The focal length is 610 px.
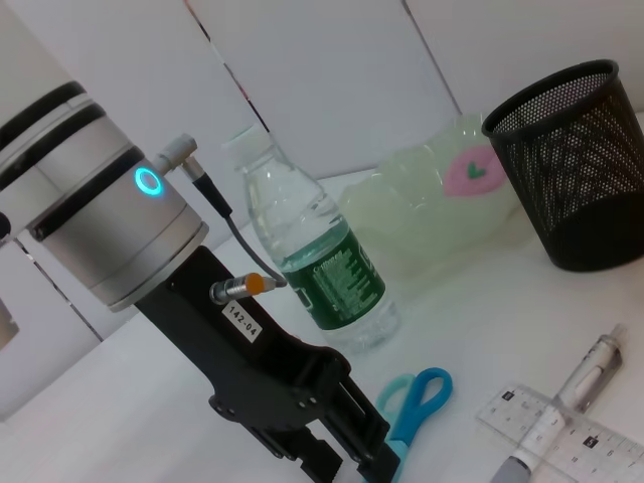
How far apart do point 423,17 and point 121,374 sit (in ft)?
1.673

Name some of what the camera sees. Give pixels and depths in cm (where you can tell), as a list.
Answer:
- black mesh pen holder (573, 170)
- pale green translucent fruit plate (404, 216): 59.3 cm

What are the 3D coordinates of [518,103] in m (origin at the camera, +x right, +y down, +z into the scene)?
(0.124, -0.091, 0.401)

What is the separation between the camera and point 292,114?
924mm

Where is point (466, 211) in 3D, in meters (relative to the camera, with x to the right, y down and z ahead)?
(0.109, -0.025, 0.482)

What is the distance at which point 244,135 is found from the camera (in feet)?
1.297

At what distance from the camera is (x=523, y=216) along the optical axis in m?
0.486

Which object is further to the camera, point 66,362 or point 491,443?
point 66,362

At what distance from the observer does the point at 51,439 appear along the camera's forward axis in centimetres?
63.6

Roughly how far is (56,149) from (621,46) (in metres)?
0.464

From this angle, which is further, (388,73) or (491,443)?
(388,73)

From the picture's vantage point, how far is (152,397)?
0.585 m

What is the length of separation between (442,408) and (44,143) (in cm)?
24.1

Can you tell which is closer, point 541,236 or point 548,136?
point 548,136

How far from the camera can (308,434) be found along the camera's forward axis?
32.9 cm

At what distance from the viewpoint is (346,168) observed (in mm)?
915

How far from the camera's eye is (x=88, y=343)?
877mm

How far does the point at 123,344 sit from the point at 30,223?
0.574 meters
